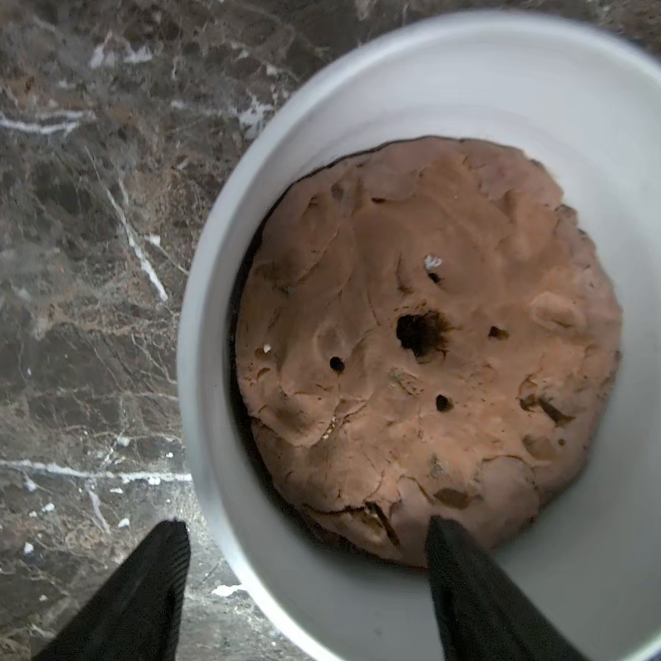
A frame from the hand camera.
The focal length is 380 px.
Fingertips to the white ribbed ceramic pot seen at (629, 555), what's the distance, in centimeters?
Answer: 14
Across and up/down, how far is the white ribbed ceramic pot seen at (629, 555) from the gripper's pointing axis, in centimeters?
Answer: right: 13, down: 5
